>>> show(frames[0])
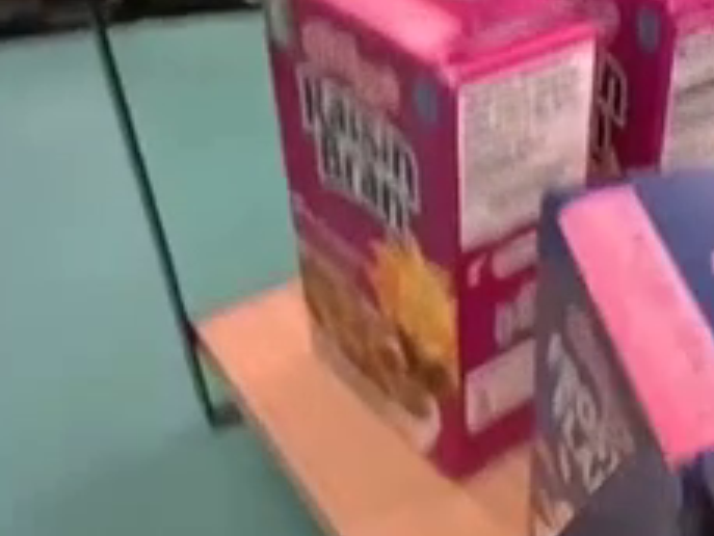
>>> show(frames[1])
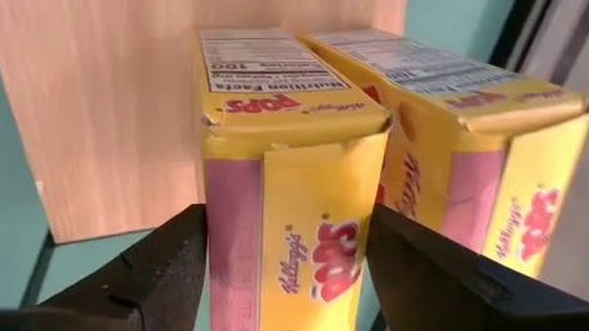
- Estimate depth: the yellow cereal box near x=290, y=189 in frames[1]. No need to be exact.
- Roughly 9 cm from the viewpoint.
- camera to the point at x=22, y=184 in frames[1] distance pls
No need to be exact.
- Roughly 23 cm.
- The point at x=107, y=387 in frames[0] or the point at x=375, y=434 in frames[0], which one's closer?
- Closer: the point at x=375, y=434 in frames[0]
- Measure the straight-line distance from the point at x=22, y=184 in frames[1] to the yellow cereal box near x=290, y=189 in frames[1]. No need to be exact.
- About 21 cm.
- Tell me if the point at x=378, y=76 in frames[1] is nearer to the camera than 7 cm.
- no
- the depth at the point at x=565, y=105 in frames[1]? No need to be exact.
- About 12 cm.
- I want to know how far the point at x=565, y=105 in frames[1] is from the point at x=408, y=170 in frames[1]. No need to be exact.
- approx 4 cm
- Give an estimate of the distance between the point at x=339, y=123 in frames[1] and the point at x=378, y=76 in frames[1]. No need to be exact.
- Around 5 cm, point to point.
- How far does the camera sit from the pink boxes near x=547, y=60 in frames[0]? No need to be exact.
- Approximately 21 cm.
